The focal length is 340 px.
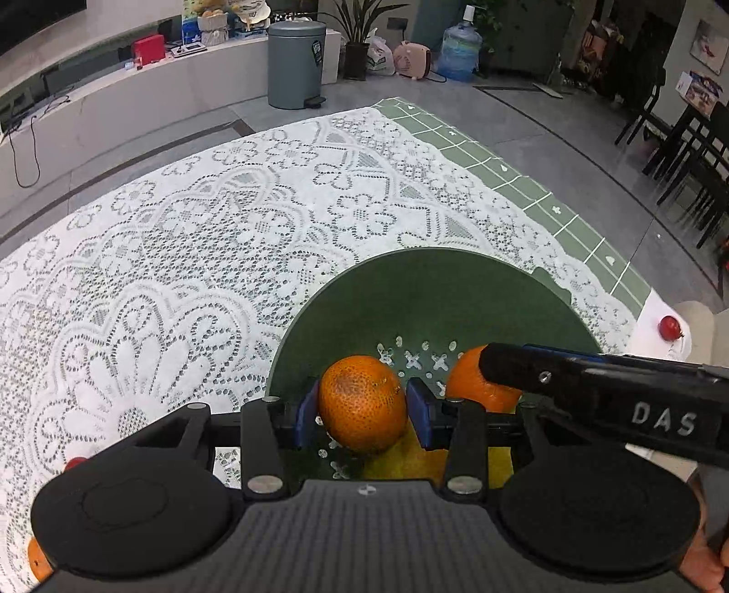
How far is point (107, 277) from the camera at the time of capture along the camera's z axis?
9.86 inches

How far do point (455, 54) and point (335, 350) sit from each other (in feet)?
7.760

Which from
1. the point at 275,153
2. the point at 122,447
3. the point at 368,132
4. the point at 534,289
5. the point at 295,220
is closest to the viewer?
the point at 122,447

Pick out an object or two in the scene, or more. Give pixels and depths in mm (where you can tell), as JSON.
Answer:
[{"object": "yellow fruit", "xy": [401, 459], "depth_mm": 149}, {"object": "dark green plastic colander bowl", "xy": [410, 283], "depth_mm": 208}, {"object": "white lace-covered bench", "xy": [182, 237]}, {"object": "small red round fruit", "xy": [670, 327]}]

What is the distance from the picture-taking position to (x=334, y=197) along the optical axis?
341mm

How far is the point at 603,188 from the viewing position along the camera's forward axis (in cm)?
138.8

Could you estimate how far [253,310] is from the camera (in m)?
0.253

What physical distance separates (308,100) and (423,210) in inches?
51.37

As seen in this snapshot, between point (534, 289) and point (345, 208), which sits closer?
point (534, 289)

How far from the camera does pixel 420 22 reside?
1702 mm

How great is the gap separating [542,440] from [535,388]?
4.4 cm

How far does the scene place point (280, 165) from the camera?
367 millimetres

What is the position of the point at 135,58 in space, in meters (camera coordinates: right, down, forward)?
(-1.070, -1.137, 0.974)

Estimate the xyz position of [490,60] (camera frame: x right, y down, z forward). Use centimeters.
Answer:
(94.1, -184.6, 196.3)

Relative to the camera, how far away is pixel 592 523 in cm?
4.1

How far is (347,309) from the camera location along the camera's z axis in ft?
0.623

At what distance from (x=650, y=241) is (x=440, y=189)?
1555 mm

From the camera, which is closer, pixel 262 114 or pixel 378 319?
pixel 378 319
